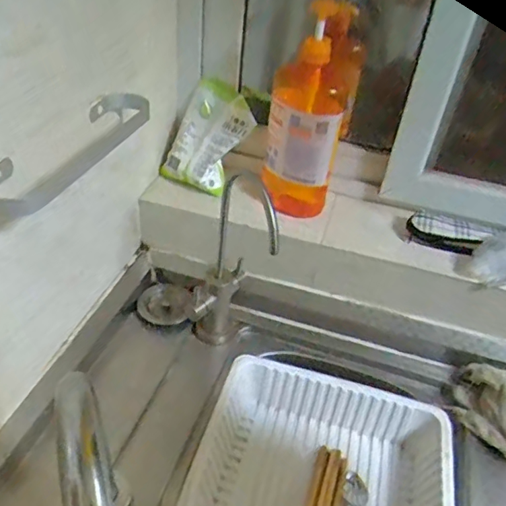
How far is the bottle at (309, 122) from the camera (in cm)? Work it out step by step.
Opposite edges: (326, 0), (288, 216)
True span ~ 29.9 cm
Apparent span = sqrt((326 - 288)**2 + (216 - 0)**2) = 219 px
Focal length ~ 510 px
Distance = focal length * true span / apparent span = 510 * 29.9 / 219 = 69.6 cm
